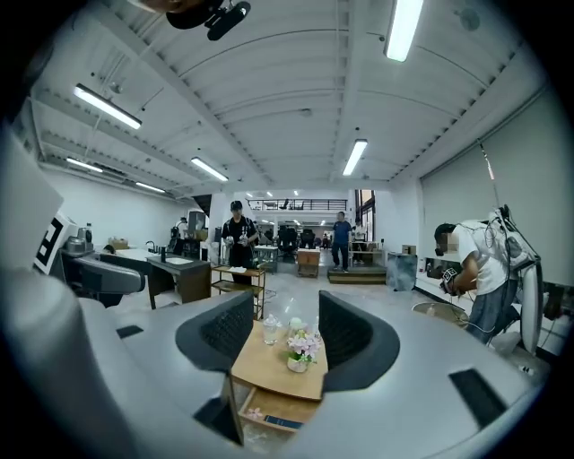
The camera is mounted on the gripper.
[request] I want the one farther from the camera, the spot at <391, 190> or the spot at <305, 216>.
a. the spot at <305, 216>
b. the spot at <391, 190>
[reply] a
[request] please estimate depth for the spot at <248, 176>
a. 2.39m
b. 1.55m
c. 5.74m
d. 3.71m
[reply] d
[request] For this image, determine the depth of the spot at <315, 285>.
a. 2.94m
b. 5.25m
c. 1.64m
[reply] a
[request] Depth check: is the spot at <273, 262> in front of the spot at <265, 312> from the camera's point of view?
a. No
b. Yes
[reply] a
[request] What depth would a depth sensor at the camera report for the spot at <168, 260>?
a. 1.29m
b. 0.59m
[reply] a
